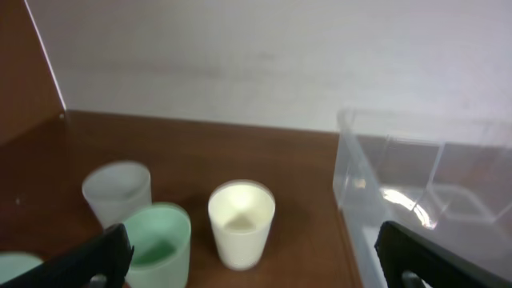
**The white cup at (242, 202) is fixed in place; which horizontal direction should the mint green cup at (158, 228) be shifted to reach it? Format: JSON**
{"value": "right"}

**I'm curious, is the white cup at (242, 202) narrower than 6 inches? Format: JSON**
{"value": true}

